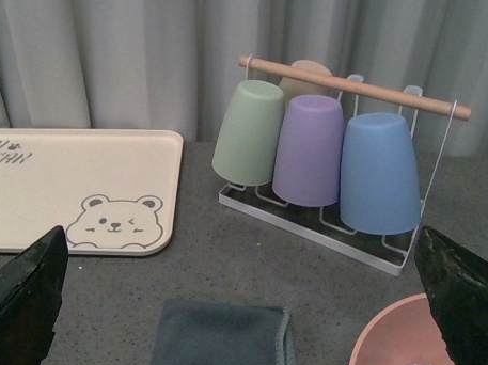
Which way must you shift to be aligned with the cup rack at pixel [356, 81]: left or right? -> Right.
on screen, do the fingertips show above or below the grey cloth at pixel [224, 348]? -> Above.
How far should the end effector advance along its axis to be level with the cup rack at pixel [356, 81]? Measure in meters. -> About 0.349 meters.
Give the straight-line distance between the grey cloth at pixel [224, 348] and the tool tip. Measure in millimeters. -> About 306 millimeters.
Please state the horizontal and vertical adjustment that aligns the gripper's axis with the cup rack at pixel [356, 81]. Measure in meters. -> Right: 0.159 meters and down: 0.101 meters.
